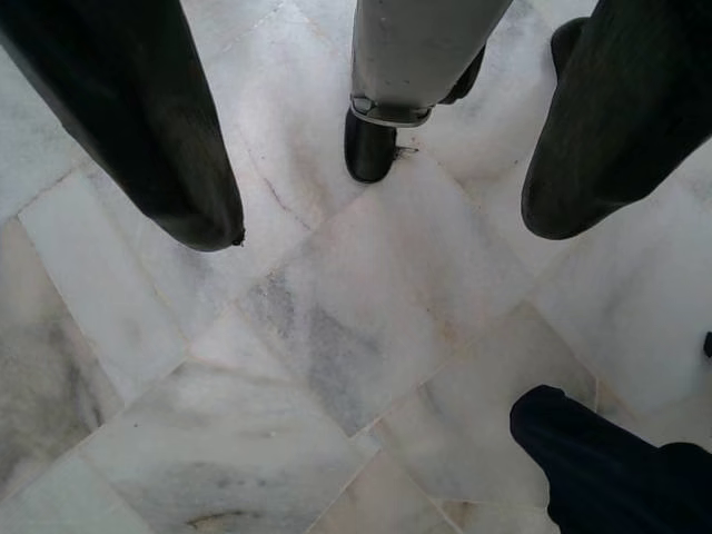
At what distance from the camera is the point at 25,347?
2.090ft

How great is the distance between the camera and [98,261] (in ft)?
2.08

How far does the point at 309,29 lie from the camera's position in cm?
62.3

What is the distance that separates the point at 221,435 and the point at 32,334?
0.31 metres

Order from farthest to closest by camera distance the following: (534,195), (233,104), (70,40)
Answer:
(233,104) → (534,195) → (70,40)

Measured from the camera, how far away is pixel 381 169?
61.8 cm

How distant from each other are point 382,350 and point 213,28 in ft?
1.70

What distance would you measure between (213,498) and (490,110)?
27.16 inches

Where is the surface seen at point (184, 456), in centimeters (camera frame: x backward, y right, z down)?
(-65.1, -25.0, 26.9)

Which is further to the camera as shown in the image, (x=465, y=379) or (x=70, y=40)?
(x=465, y=379)

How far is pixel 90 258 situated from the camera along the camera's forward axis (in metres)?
0.63

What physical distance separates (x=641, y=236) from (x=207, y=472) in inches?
28.45

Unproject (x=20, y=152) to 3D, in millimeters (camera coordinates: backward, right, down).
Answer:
(-637, -478, -171)

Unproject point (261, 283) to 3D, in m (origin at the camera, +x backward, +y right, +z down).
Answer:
(-0.637, -0.133, 0.014)

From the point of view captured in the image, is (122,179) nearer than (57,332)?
Yes

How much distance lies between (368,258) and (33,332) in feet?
1.61

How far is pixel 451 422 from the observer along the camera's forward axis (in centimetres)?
65.8

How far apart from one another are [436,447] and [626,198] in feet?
2.11

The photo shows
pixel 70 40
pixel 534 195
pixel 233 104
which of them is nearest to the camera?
pixel 70 40

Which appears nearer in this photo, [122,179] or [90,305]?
[122,179]

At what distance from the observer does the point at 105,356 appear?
2.101ft

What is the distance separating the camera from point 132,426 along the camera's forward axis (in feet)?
2.12

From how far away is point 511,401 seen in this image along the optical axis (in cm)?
65.6
